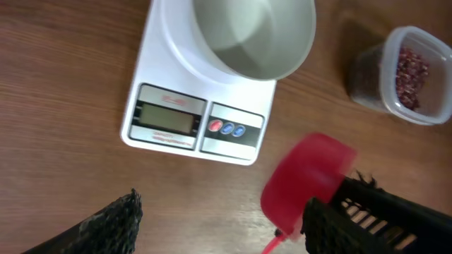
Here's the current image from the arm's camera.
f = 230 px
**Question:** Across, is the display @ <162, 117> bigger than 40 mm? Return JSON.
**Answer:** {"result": false}

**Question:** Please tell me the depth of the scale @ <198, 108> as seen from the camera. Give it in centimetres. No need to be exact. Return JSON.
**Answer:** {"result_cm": 24}

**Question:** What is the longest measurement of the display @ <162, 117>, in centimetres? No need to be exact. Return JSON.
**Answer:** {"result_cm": 5}

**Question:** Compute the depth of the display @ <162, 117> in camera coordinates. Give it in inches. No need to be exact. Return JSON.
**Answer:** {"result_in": 9}

